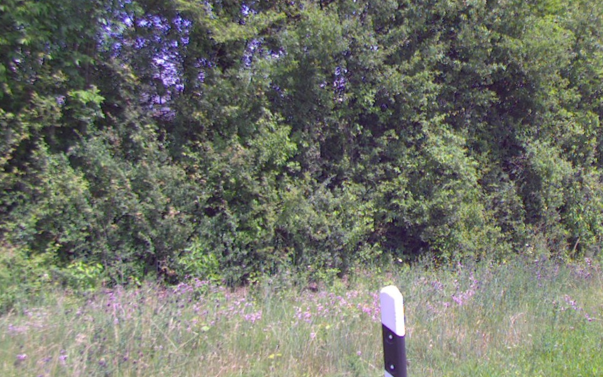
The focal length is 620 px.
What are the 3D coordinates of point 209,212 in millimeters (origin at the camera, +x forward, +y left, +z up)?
(12256, 1743, -457)

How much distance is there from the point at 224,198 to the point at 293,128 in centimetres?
223

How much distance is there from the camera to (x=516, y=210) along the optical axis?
51.0ft

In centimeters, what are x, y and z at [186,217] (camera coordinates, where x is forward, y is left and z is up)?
(1088, 192, -48)

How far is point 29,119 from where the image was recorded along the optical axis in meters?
11.3

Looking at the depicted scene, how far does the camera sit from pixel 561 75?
58.8 ft

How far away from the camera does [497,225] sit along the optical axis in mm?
15653

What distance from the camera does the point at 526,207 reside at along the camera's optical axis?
16.6 metres

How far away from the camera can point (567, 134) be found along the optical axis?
15.9 m

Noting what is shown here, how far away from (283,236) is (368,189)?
2.60m

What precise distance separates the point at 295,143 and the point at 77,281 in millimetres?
4665

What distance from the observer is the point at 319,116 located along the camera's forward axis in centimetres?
1322

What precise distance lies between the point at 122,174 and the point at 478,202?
768cm

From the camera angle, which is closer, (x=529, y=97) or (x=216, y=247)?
(x=216, y=247)

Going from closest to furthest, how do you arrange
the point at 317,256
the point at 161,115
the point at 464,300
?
the point at 464,300, the point at 317,256, the point at 161,115

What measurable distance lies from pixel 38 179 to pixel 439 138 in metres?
7.95

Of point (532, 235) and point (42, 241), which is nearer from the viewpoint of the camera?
point (42, 241)

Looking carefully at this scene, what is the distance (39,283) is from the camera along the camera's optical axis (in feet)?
31.4

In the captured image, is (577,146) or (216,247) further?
(577,146)

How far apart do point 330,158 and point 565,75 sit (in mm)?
8582

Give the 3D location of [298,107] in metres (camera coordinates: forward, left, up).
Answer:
(12.59, 0.02, 1.55)

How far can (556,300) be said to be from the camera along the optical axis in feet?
24.9

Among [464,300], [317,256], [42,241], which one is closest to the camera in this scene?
[464,300]
